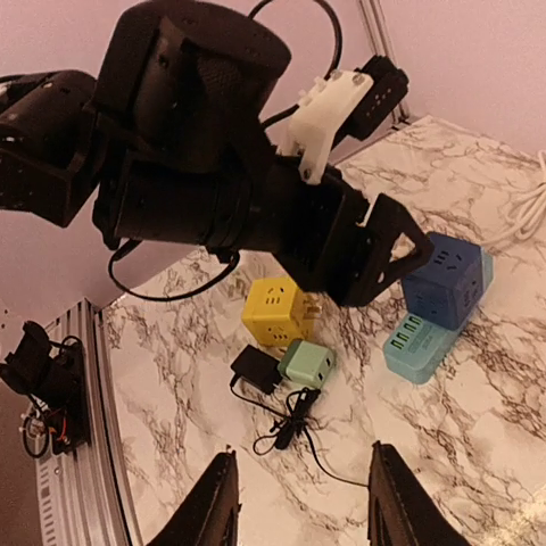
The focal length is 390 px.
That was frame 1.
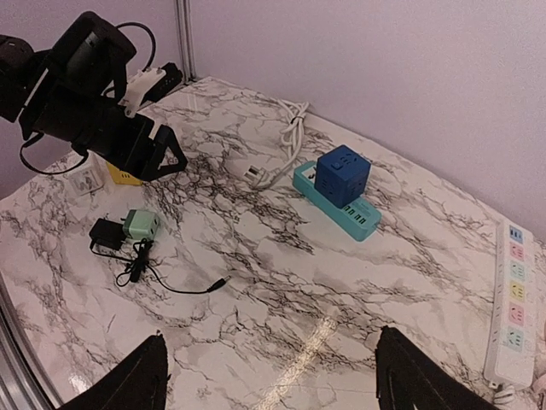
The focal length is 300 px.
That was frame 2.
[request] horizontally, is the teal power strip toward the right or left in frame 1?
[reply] right
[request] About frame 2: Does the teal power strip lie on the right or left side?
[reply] right
